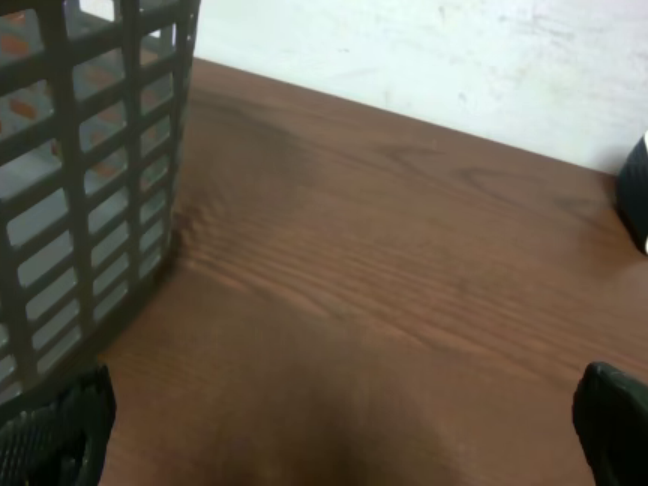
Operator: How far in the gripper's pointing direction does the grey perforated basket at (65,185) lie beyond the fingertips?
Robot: Roughly 10.5 centimeters ahead of the tips.
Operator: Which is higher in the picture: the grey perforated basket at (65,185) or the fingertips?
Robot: In the picture, the grey perforated basket at (65,185) appears higher than the fingertips.
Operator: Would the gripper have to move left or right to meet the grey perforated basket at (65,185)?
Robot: It's left for the grey perforated basket at (65,185).
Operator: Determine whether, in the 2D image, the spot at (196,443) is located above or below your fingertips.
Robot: The spot at (196,443) appears below the fingertips in the 2D image.
